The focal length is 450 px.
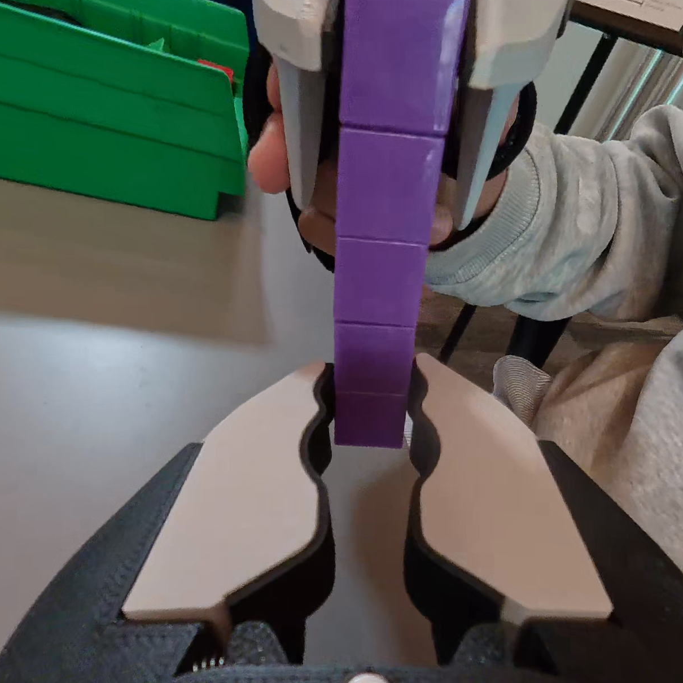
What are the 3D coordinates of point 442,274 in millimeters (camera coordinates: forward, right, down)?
(316, 71, -43)

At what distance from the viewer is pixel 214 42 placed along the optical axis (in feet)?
1.519

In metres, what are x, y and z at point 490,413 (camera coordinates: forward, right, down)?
(0.097, 0.034, 0.017)

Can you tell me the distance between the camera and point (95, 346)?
0.243m

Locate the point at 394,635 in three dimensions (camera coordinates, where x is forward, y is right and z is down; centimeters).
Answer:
(16.3, 2.1, 11.5)

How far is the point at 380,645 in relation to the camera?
159 millimetres

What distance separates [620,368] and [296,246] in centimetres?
27.2

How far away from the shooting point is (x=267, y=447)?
3.61 inches

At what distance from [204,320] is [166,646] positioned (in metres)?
0.234

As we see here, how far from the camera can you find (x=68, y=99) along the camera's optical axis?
305mm

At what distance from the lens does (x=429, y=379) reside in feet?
0.367

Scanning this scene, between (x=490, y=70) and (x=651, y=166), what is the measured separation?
1.027ft

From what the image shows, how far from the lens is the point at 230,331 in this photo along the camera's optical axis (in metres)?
0.278

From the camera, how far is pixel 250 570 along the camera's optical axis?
2.59 inches

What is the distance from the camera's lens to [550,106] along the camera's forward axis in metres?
2.833

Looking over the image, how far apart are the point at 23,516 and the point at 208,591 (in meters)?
0.147
